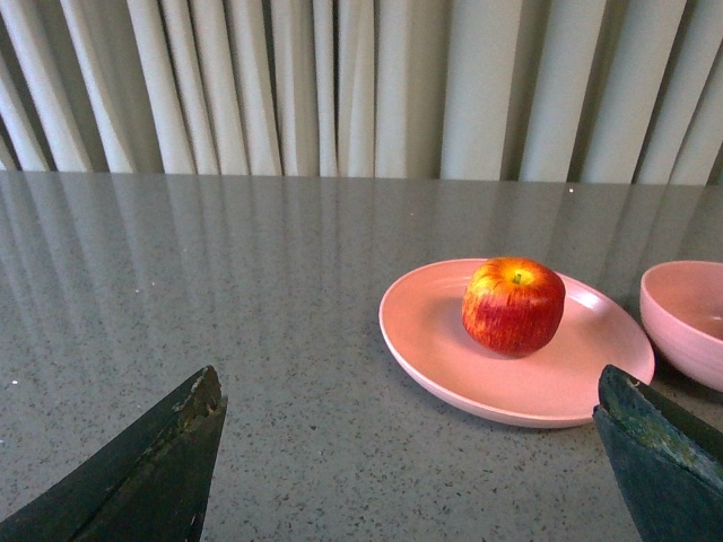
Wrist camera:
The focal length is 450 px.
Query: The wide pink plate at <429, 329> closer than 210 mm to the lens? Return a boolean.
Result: False
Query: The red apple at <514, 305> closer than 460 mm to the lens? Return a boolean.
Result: True
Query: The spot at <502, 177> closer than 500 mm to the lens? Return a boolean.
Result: False
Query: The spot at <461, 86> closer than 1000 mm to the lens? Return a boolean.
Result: True
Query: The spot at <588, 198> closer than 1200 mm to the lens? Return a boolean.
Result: True
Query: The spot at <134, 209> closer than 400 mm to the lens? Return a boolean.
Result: False
